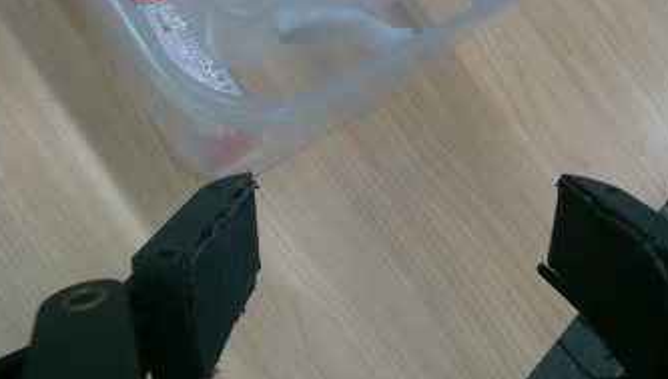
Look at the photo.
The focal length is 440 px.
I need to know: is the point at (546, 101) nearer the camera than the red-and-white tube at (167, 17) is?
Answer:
No
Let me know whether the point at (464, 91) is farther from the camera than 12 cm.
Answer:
Yes
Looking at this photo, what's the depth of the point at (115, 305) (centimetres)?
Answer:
6.6 cm or so.
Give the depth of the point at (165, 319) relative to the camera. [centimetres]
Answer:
The camera is 7.0 cm from the point at (165, 319).
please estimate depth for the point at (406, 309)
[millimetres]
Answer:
Around 236 mm.
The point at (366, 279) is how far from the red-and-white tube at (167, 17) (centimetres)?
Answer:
Around 16.6 cm, point to point.
